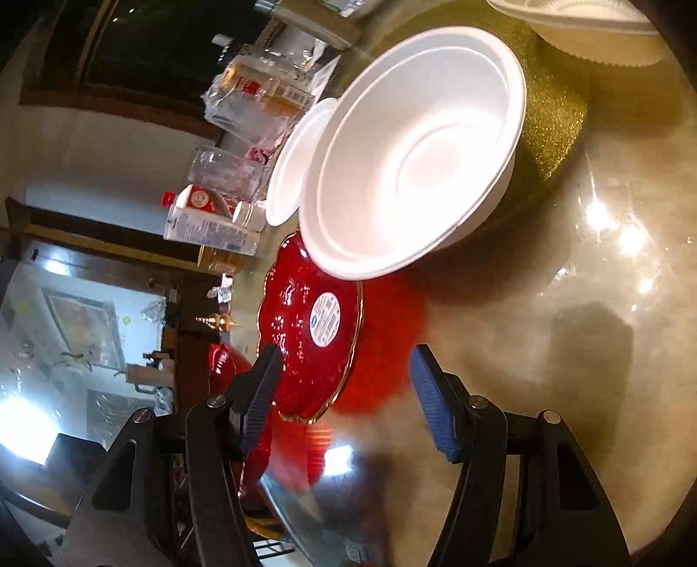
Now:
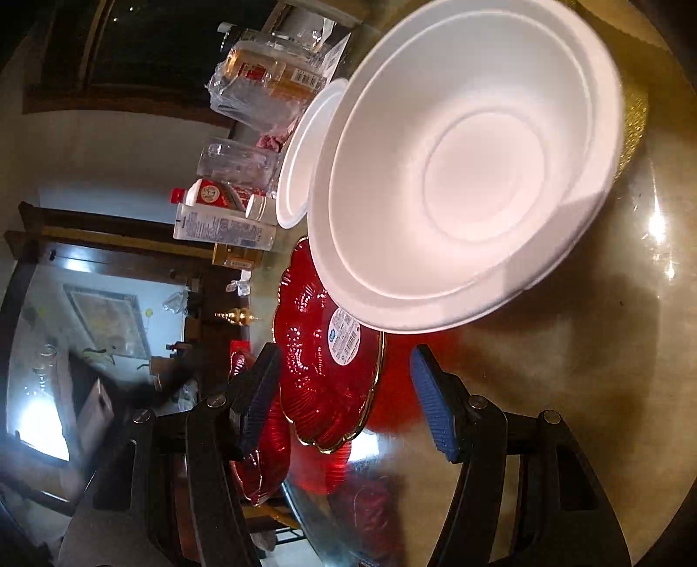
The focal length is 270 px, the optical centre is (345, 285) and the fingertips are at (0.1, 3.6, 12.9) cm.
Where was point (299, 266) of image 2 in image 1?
[285, 262]
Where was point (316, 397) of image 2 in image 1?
[297, 379]
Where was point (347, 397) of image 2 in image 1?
[326, 375]
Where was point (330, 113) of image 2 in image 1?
[321, 127]
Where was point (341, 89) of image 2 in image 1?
[330, 107]
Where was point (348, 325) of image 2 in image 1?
[329, 309]
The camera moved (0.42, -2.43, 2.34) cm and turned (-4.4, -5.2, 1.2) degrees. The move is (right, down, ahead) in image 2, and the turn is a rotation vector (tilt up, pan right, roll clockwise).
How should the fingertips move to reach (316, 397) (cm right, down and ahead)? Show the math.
Match in image 1: (297, 379)
Lens distortion: small
Without the rotation = (297, 379) rotated by (4.4, 5.2, -1.2) degrees = (324, 356)
Disparity in y = 356 - 397 = -41 px
Pixels from centre = 356 - 285 = 71 px
Depth = (focal length * move down - pixels from centre * move ahead) / disparity = (270 * (-2.43) - 71 * 2.34) / (-41) = (-656.1 - 166.14) / (-41) = -822.24 / (-41) = 20.1 cm
Right of the camera: about -2.3 cm
Down from the camera: about 8.9 cm
Offset = (right, down, depth) - fingertips = (-2.3, 8.9, 20.1) - (0.1, 3.6, 12.9) = (-2.4, 5.3, 7.2) cm
Between the fingers? no
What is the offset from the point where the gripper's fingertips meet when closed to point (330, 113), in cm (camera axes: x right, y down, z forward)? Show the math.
Match in image 1: (321, 127)
Lens distortion: too large to triangulate
Depth by eye: about 20.2 cm
Right of the camera: about -1.3 cm
Down from the camera: about -15.1 cm
Offset = (right, down, depth) - fingertips = (-1.3, -15.1, 20.2) - (0.1, 3.6, 12.9) = (-1.4, -18.7, 7.3) cm
Between the fingers? no
